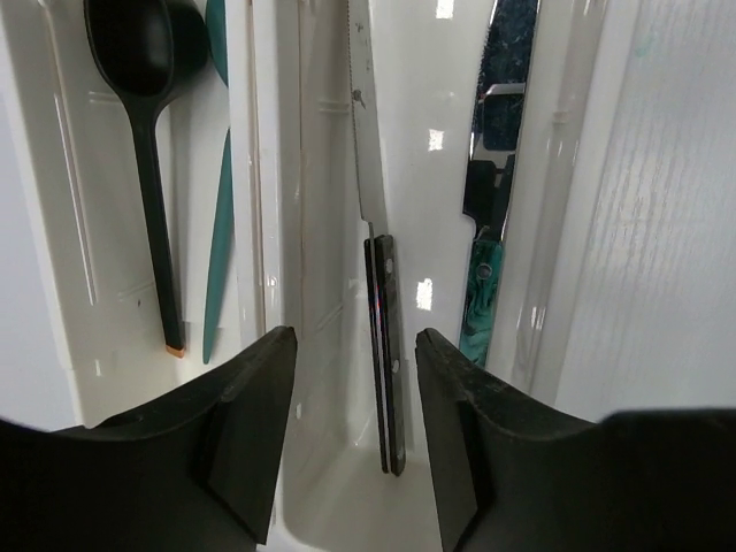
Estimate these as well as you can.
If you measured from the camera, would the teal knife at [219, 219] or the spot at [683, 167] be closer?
The spot at [683, 167].
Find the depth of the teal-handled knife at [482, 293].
18.1 centimetres.
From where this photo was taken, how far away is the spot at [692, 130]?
15.1 centimetres.
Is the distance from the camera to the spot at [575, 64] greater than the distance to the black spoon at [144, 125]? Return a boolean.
False
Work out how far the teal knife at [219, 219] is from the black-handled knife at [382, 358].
9.7 centimetres.
